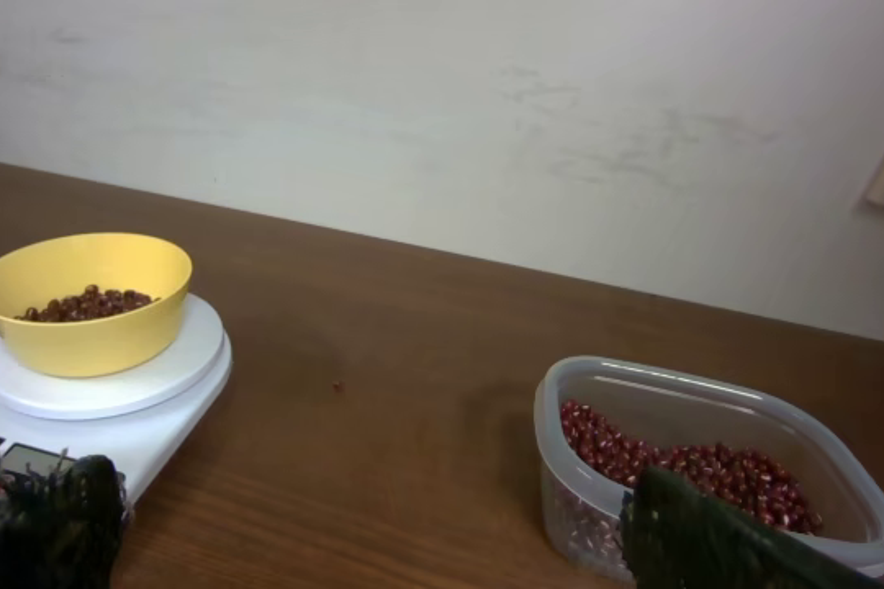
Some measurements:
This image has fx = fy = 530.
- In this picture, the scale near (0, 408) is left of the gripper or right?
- left
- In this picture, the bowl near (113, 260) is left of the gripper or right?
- left
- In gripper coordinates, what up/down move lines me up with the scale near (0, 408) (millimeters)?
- down by 113 millimeters
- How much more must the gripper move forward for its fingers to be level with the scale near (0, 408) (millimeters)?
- around 173 millimeters
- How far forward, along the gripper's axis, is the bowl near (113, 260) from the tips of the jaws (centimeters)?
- around 27.8 centimeters
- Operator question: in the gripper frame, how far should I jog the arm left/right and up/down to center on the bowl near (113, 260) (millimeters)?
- left by 191 millimeters, then down by 63 millimeters
